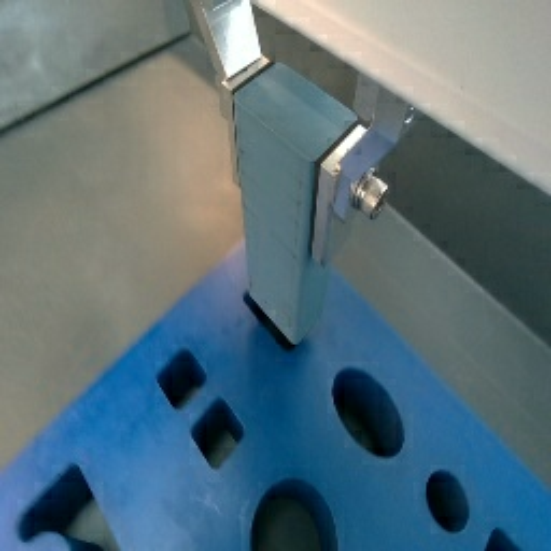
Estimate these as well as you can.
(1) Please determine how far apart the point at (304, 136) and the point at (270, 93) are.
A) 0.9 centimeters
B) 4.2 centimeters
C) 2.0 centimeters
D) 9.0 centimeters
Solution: C) 2.0 centimeters
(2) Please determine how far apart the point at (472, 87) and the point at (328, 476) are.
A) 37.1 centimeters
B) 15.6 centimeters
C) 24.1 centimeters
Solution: B) 15.6 centimeters
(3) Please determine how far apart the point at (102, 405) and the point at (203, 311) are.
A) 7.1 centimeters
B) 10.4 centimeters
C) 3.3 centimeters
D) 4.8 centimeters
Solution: A) 7.1 centimeters
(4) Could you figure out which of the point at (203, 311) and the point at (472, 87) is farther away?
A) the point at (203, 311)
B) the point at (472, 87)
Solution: A) the point at (203, 311)
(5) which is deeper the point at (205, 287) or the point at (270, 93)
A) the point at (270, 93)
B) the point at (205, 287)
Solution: B) the point at (205, 287)
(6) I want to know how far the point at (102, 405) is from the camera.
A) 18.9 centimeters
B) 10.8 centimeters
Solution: A) 18.9 centimeters
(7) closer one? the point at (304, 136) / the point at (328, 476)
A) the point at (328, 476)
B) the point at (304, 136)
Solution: B) the point at (304, 136)
